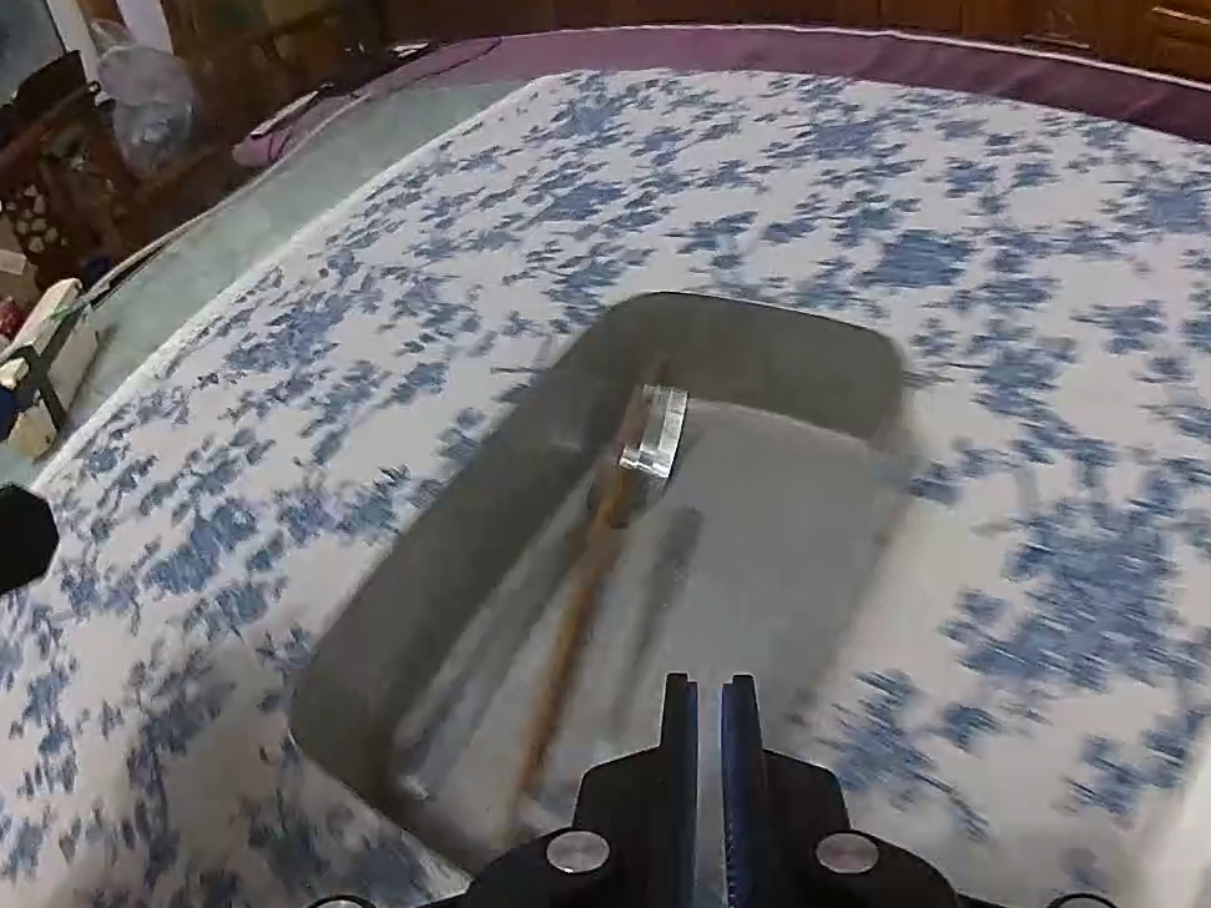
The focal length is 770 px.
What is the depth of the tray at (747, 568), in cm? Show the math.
True size ≈ 13.3 cm
Edges: (478, 450), (796, 709)
Size in pixels = √((796 − 478)² + (709 − 450)²) = 410 px
Depth = focal length × true size ÷ size in pixels = 770 × 13.3 ÷ 410 = 25.0 cm
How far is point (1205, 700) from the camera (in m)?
0.202
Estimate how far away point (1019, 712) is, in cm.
21.4
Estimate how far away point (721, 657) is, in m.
0.242
